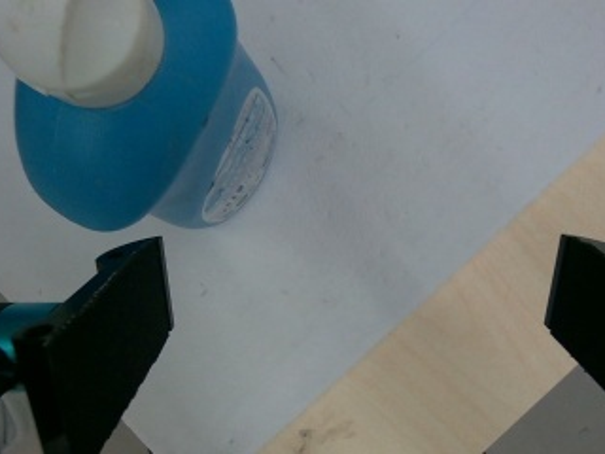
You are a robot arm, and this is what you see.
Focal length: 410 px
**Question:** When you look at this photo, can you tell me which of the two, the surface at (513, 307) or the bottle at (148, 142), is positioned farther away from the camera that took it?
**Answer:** surface at (513, 307)

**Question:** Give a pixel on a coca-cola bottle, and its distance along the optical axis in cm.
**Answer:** not visible

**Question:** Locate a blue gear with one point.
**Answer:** not visible

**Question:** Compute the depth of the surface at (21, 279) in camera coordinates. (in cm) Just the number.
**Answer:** 27.6

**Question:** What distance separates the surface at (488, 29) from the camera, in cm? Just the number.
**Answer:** 27.1

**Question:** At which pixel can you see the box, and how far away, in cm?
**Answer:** not in frame

